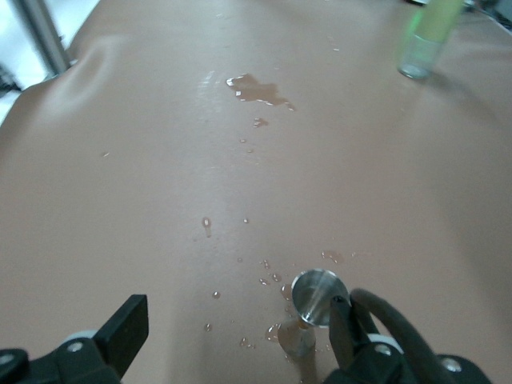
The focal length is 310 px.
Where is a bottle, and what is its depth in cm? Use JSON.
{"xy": [440, 15], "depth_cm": 60.8}
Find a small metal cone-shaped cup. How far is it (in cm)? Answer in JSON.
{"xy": [314, 288], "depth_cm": 26.3}
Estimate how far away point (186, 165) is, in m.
0.491
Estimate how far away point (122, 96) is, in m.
0.594
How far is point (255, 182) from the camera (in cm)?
47.7
